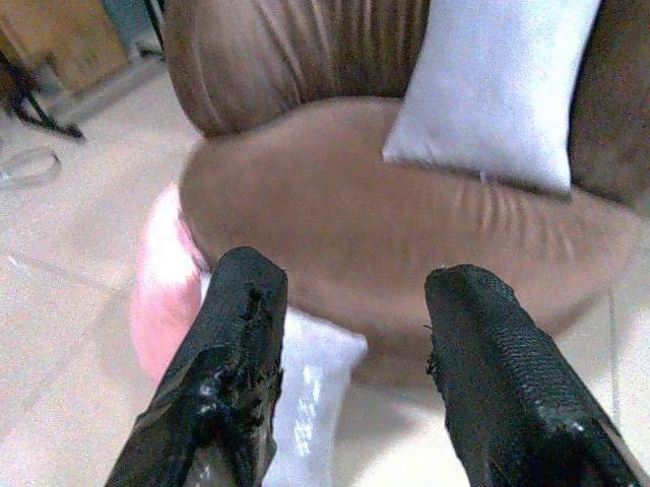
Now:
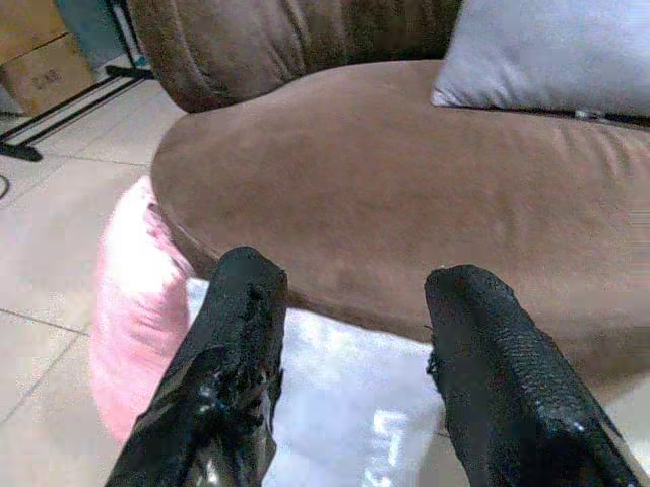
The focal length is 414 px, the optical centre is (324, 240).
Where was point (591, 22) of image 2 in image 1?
[484, 121]
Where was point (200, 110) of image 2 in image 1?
[214, 135]
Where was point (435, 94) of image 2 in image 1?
[384, 149]
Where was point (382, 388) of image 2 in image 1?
[311, 357]
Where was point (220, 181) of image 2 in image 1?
[227, 207]
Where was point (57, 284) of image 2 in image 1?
[103, 252]
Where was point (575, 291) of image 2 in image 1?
hidden
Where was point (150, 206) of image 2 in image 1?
[179, 217]
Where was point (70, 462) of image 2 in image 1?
[118, 386]
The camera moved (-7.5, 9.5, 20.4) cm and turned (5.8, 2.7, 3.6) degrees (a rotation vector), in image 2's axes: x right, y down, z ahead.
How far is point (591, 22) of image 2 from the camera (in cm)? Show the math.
Same point in image 1: (484, 121)
Lens distortion: small
Without the rotation = (484, 121) rotated by (-5.8, -2.7, -3.6) degrees = (452, 158)
Disparity in x = 452 − 591 = -139 px
Pixels from centre = 452 − 324 = 128 px
Depth = (focal length × move right − pixels from centre × move ahead) / disparity = (414 × (-7.5) − 128 × 20.4) / (-139) = (-3105 − 2611.2) / (-139) = -5716.2 / (-139) = 41.1 cm
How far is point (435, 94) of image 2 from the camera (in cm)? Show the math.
Same point in image 1: (384, 149)
Lens distortion: small
Without the rotation = (384, 149) rotated by (-5.8, -2.7, -3.6) degrees = (359, 190)
Disparity in y = 190 − 94 = 96 px
Pixels from centre = 190 − 240 = -50 px
Depth = (focal length × move down − pixels from centre × move ahead) / disparity = (414 × 9.5 − (-50) × 20.4) / 96 = (3933 − (-1020)) / 96 = 4953 / 96 = 51.6 cm
